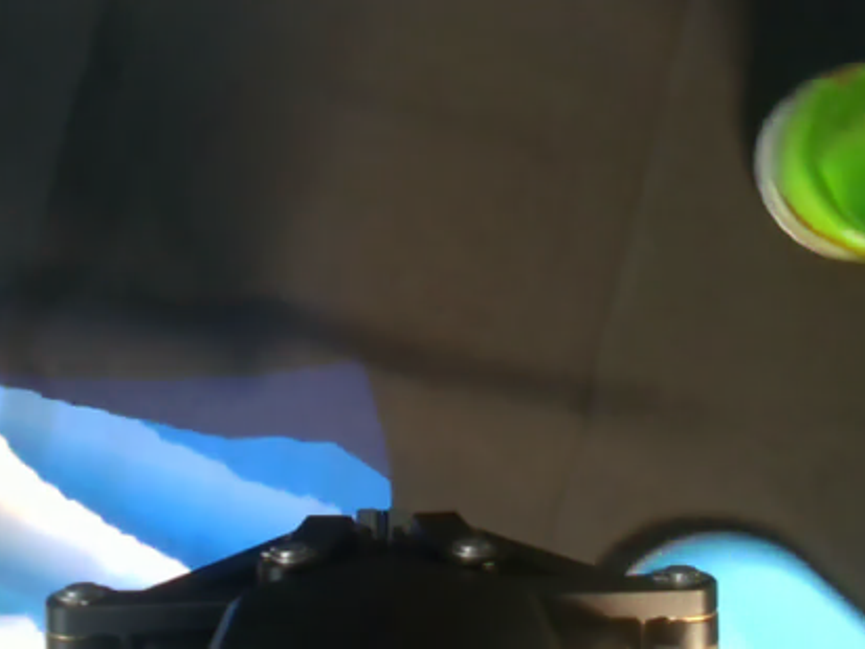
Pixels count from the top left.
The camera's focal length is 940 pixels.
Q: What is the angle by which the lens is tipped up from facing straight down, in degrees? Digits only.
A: 3
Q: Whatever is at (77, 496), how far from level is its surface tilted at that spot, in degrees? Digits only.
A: 1
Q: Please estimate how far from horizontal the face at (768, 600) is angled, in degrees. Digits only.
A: 17
